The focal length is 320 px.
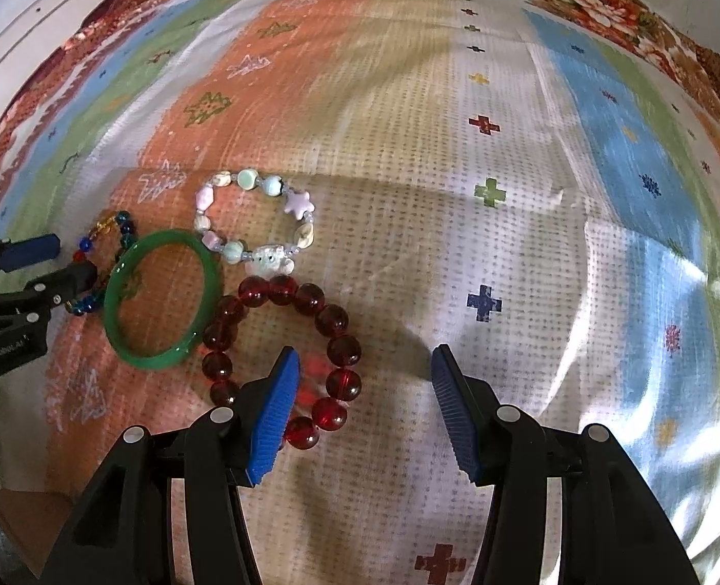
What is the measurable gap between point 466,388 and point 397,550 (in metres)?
0.08

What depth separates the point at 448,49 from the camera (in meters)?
0.20

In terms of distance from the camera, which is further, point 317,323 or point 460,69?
point 460,69

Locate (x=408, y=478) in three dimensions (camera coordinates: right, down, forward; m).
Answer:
(0.018, 0.072, 0.105)

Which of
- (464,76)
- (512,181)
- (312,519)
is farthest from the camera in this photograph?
(464,76)

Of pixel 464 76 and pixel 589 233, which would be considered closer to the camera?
pixel 589 233

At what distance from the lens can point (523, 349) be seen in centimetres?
11.9

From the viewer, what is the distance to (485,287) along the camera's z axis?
128 millimetres

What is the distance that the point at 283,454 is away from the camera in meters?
0.11

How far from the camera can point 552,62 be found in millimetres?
198

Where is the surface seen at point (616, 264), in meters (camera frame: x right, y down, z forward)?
(0.135, -0.013, 0.126)

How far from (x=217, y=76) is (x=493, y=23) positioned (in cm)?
28.7

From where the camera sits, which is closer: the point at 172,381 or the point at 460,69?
the point at 172,381

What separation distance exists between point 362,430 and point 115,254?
0.538 feet

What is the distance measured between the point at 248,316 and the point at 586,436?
0.13m

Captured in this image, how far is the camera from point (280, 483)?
4.21 inches

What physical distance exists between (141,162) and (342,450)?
21.4 cm

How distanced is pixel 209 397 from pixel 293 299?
57mm

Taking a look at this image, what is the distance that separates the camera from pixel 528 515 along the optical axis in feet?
0.14

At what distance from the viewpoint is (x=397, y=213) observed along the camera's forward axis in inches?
5.55

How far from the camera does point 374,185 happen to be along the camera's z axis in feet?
0.48

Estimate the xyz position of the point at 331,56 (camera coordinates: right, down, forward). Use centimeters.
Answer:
(-2.4, -18.1, 19.3)

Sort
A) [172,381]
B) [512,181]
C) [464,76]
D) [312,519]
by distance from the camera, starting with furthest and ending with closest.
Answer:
1. [464,76]
2. [512,181]
3. [172,381]
4. [312,519]
